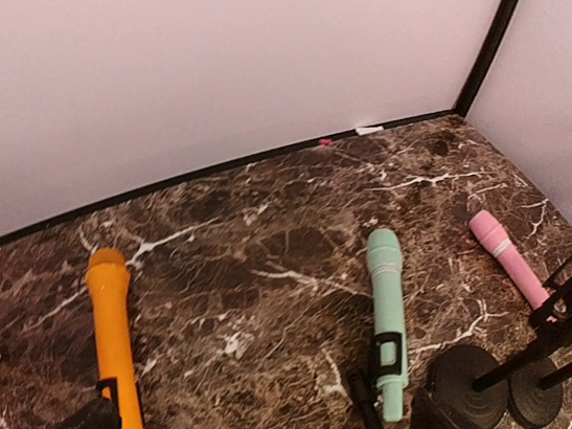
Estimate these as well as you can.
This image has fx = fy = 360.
(1) Would pushing the orange microphone at pixel <114, 355> to the left, as seen from the camera, move it toward the teal microphone at pixel <386, 313>? Return JSON.
Solution: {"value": "no"}
(2) Sliding the teal microphone at pixel <386, 313> away from the orange microphone at pixel <114, 355>? Push it left or right, as the camera sees it? Return JSON.
Solution: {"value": "right"}
